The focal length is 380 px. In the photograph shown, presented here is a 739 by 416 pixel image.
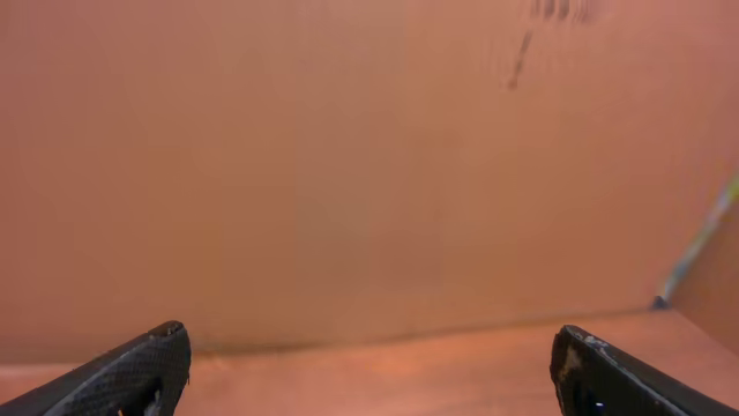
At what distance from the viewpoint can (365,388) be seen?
0.664 metres

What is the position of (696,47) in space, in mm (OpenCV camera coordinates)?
(522, -259, 596)

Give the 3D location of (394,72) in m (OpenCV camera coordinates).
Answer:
(0.031, -0.183, 0.501)

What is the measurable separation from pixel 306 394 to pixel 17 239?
1.590 feet

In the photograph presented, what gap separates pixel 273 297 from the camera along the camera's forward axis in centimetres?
65.1

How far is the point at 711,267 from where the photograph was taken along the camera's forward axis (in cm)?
88.9

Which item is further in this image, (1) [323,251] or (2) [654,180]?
(2) [654,180]

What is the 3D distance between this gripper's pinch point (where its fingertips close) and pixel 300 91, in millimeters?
442

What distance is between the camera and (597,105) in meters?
0.606

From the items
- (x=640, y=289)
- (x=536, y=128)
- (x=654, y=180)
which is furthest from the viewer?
(x=640, y=289)

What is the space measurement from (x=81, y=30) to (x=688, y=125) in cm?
93.5

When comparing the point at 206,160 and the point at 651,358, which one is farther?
the point at 651,358

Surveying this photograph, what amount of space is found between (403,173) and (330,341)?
0.374 metres

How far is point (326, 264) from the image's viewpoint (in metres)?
0.639

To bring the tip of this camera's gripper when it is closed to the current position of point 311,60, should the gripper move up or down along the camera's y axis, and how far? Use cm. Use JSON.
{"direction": "up", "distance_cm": 22.0}

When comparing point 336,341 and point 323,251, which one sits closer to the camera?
point 323,251

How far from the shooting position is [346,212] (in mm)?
595

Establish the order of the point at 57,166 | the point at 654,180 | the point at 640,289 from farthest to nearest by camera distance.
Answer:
1. the point at 640,289
2. the point at 654,180
3. the point at 57,166

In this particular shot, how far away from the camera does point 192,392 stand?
61.6cm

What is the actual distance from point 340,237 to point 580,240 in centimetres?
50.3

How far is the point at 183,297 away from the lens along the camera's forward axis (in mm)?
614

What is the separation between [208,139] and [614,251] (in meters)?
0.831

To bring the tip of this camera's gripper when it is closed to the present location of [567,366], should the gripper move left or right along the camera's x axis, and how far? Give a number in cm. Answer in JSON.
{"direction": "right", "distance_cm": 4.8}

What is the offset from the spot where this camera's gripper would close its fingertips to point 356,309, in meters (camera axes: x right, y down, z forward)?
(-0.027, 0.155, 0.615)

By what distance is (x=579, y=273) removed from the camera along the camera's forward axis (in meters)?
0.821

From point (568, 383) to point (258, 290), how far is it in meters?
0.606

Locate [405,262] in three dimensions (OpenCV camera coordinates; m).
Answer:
(0.063, 0.097, 0.680)
